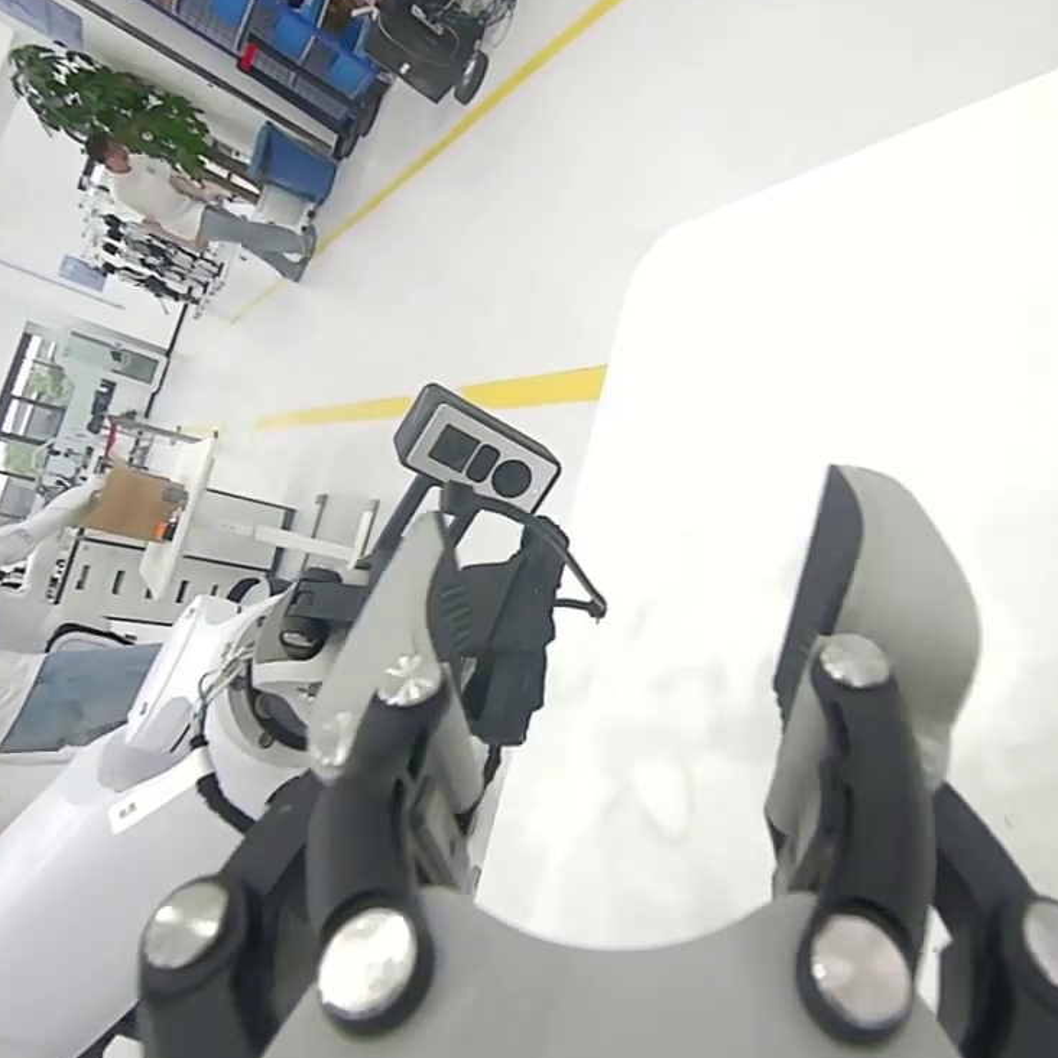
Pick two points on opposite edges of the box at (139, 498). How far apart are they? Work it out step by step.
Real span ≈ 24.4 cm
Edges: (121, 536), (151, 474)
Span in the image = √((151 - 121)² + (536 - 474)²) = 69 px
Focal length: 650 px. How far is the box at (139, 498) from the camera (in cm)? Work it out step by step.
Depth = focal length · real span / span in the image = 650 · 24.4 / 69 = 229.9 cm
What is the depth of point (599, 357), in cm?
182.4
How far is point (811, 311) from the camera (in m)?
0.40
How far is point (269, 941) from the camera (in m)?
0.07
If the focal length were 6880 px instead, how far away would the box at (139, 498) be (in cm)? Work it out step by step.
Depth = focal length · real span / span in the image = 6880 · 24.4 / 69 = 2432.9 cm
